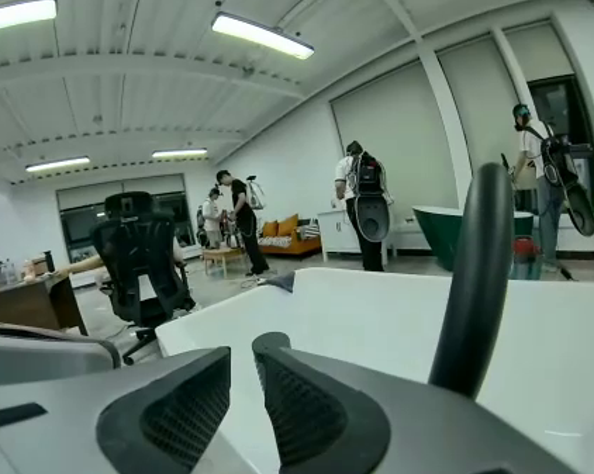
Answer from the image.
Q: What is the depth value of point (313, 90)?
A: ~3160 millimetres
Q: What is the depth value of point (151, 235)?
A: ~1096 millimetres
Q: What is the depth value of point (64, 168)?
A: ~2742 millimetres
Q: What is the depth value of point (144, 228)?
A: ~1054 millimetres
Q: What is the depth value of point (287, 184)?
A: ~4294 millimetres
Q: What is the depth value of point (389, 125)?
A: ~2880 millimetres
